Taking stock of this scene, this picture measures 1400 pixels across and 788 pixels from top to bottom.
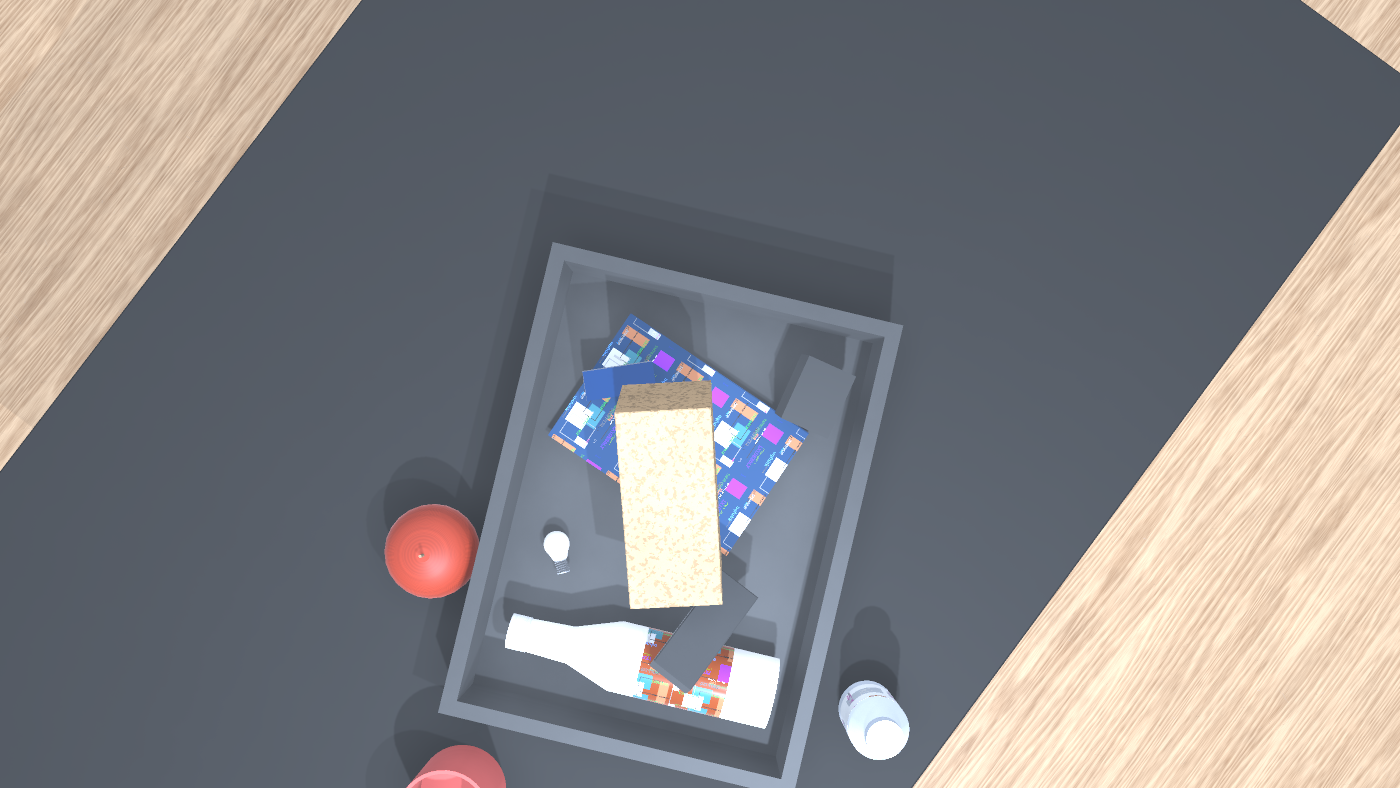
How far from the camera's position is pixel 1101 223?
3.610 ft

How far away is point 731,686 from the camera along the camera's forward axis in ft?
3.361

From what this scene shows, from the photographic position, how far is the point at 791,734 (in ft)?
3.320

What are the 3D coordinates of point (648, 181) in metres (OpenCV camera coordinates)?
(-0.046, -0.190, 1.102)

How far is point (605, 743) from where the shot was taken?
1.011 meters

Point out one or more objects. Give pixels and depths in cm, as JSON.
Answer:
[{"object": "bottle", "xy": [873, 720], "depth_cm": 98.7}, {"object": "box", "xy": [669, 494], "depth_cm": 93.7}]

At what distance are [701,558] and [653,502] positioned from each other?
0.059 m

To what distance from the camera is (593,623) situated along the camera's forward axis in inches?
42.74

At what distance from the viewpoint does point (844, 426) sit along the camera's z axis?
1.091m

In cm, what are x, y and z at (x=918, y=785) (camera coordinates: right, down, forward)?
(31.7, 56.7, 178.1)

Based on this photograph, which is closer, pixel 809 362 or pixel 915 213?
pixel 809 362

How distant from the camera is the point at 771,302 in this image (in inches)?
40.27

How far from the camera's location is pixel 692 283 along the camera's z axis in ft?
3.357

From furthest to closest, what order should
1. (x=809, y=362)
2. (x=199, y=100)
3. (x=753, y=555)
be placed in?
(x=199, y=100) → (x=753, y=555) → (x=809, y=362)

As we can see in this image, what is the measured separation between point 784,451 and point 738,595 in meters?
0.138

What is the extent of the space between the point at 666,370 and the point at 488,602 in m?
0.253

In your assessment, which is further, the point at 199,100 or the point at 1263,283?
the point at 199,100

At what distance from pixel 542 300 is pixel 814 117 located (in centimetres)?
30.0
